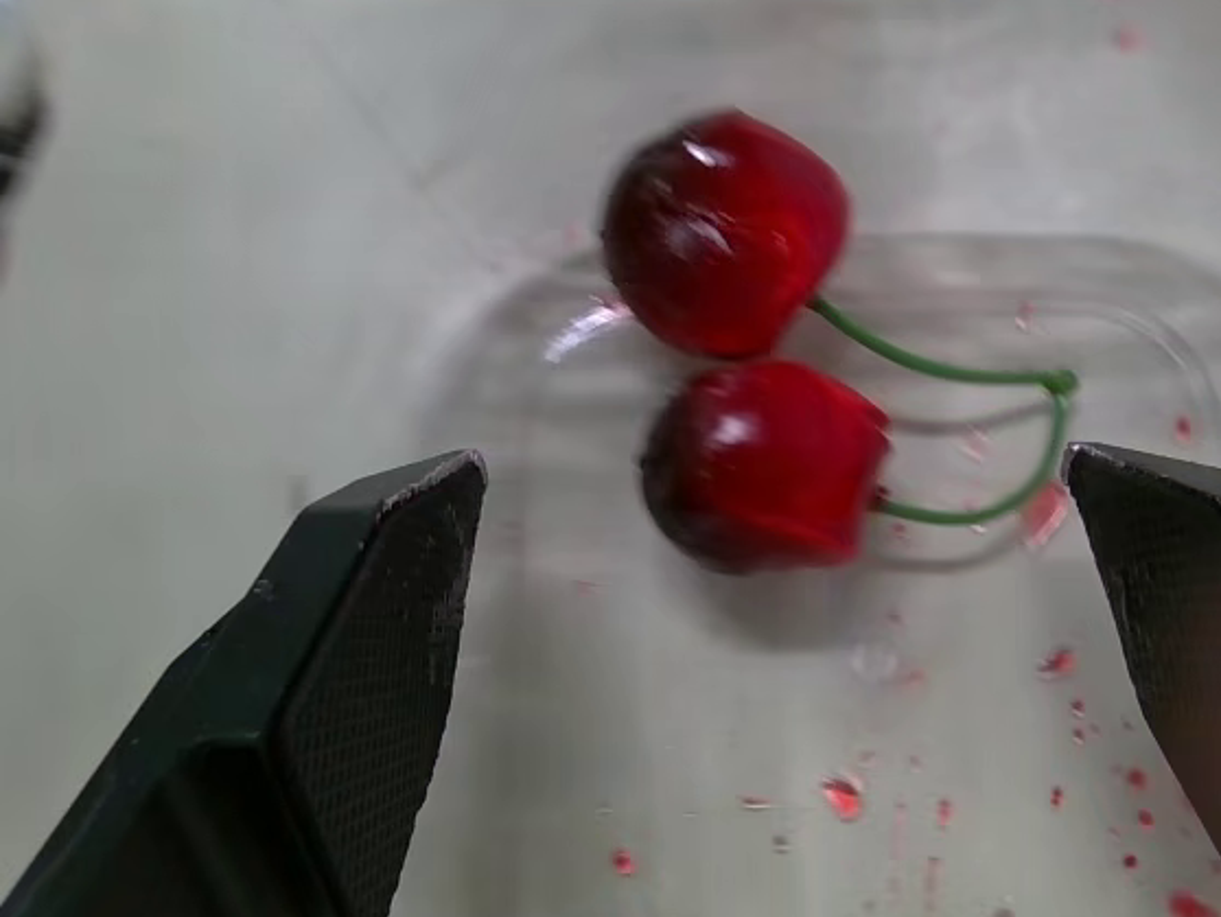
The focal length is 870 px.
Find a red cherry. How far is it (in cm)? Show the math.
Location: (727, 213)
Edge pixels: (652, 330), (783, 133)
Size in pixels = √((783 - 652)² + (330 - 133)²) = 237 px
Real size ≈ 3.2 cm
Distance = focal length × real size / size in pixels = 870 × 3.2 / 237 = 11.7 cm
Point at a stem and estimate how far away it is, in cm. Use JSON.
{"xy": [1057, 381], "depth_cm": 11.8}
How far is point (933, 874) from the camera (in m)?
0.103
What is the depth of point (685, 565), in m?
0.114
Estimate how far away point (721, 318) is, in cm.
11.1
